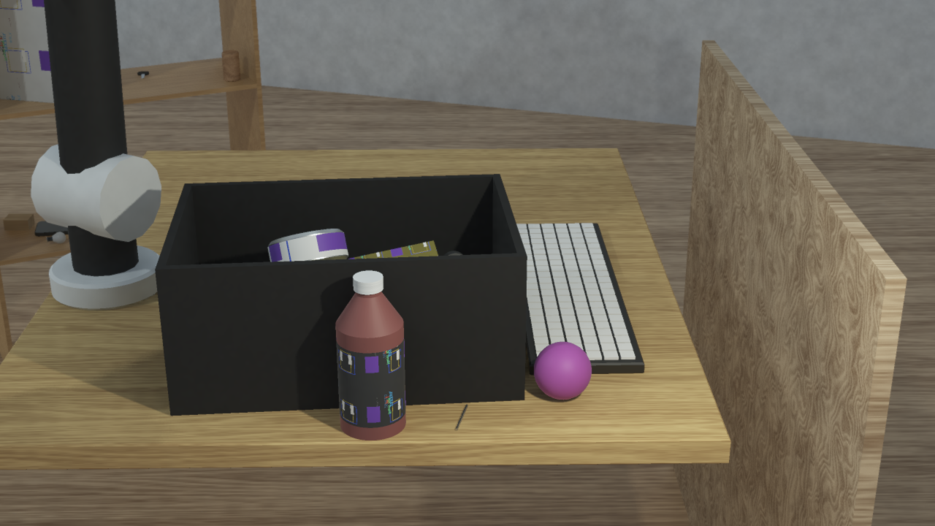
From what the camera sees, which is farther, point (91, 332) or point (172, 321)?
point (91, 332)

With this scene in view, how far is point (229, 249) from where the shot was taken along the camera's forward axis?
157.1 centimetres

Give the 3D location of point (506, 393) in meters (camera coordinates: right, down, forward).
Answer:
(0.042, 0.141, 1.396)

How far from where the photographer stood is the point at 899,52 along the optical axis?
164.13 inches

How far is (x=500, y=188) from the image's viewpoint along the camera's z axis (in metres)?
1.525

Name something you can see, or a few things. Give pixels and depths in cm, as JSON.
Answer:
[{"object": "keyboard", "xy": [576, 297], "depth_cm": 160.5}, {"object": "bottle", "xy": [370, 362], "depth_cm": 128.9}]

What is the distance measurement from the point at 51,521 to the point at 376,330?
4.183 ft

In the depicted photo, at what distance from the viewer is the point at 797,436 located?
1.572 meters

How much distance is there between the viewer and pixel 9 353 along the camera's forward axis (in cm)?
150.5

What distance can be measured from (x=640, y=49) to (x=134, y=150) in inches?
68.74

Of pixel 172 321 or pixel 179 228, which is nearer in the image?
pixel 172 321

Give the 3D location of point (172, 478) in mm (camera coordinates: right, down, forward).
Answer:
(-556, 406, 2431)

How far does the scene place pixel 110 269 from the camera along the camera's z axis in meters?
1.624

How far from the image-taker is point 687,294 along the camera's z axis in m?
2.299

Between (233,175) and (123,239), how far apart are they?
0.498 metres

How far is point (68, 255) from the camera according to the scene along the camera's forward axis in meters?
1.688

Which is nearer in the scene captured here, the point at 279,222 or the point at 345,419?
the point at 345,419

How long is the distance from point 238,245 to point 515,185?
0.593 metres
